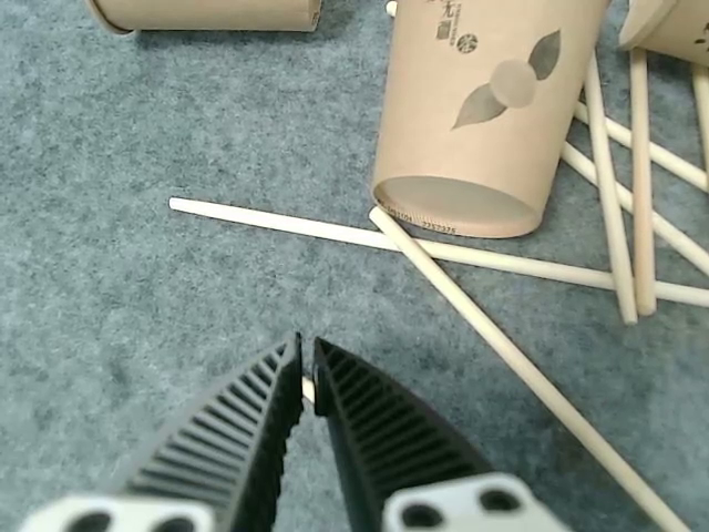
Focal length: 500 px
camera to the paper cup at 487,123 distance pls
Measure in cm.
12.8
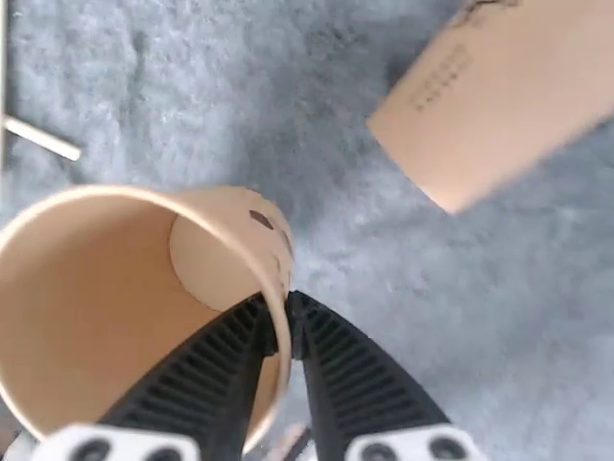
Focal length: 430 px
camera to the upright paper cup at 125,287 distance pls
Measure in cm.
17.1
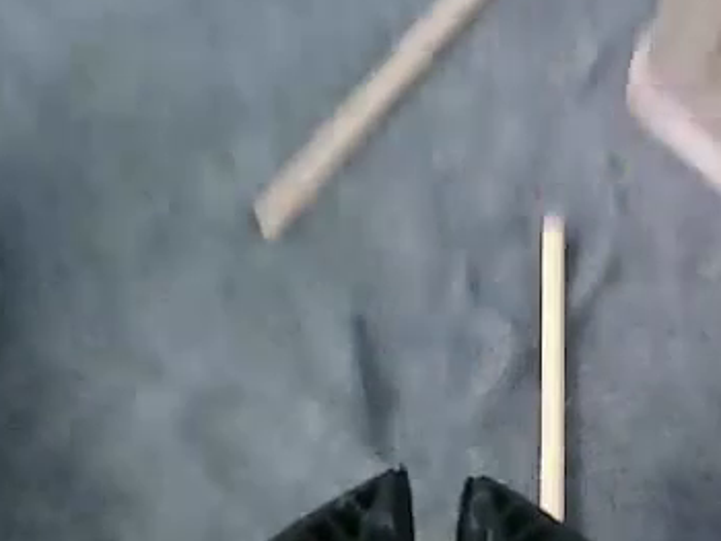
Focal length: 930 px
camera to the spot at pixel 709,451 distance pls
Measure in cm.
21.5
